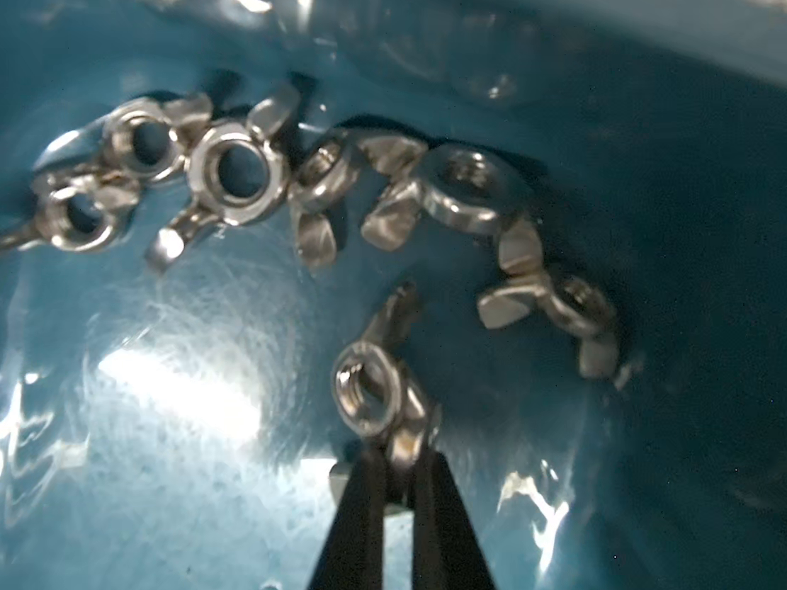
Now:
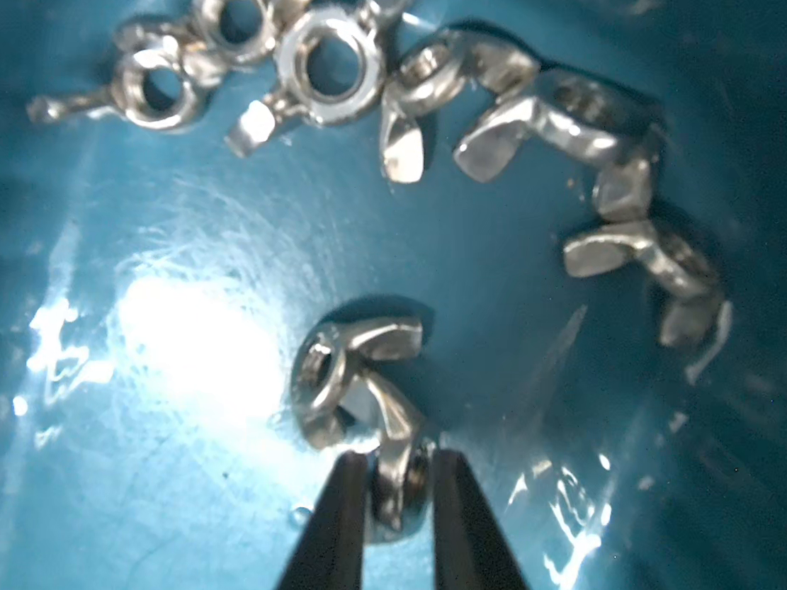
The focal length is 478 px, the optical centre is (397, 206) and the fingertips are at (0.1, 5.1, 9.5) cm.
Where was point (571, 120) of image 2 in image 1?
[451, 199]
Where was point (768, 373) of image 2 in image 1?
[676, 384]
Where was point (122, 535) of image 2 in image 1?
out of view
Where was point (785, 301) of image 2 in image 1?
[677, 328]
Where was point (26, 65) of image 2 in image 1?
out of view
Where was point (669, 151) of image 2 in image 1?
[554, 207]
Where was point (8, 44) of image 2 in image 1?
out of view
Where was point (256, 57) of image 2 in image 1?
[170, 173]
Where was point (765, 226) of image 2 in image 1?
[648, 261]
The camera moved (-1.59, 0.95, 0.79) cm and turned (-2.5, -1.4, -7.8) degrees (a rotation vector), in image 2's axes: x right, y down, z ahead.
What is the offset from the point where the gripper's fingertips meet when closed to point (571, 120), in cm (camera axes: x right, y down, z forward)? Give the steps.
Match in image 1: (451, 199)
Lens distortion: small
Corrected for the turn = (451, 199) rotated by (2.5, 1.4, 7.8) degrees = (465, 186)
Disparity in x = 465 − 571 = -106 px
Pixels from centre = 465 − 397 = 68 px
Depth = (focal length × move right − pixels from centre × move ahead) / disparity = (478 × (-1.59) − 68 × 0.79) / (-106) = (-760.02 − 53.72) / (-106) = -813.74 / (-106) = 7.7 cm
Right of the camera = (x − centre x) × depth / focal length = (571 − 397) × 7.7 / 478 = 2.8 cm
Down from the camera = (y − centre y) × depth / focal length = (120 − 206) × 7.7 / 478 = -1.4 cm
Offset = (right, down, depth) − fingertips = (2.8, -1.4, 7.7) − (0.1, 5.1, 9.5) = (2.7, -6.5, -1.8) cm
Between the fingers? no
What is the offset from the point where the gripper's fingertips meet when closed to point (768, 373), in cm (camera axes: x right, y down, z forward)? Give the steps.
Match in image 1: (676, 384)
Lens distortion: small
Corrected for the turn = (676, 384) rotated by (2.5, 1.4, 7.8) degrees = (662, 400)
Disparity in x = 662 − 768 = -106 px
Pixels from centre = 662 − 397 = 265 px
Depth = (focal length × move right − pixels from centre × move ahead) / disparity = (478 × (-1.59) − 265 × 0.79) / (-106) = (-760.02 − 209.35) / (-106) = -969.37 / (-106) = 9.1 cm
Right of the camera ≈ 7.1 cm
Down from the camera ≈ 3.0 cm
Offset = (right, down, depth) − fingertips = (7.1, 3.0, 9.1) − (0.1, 5.1, 9.5) = (7.0, -2.1, -0.4) cm
Between the fingers? no
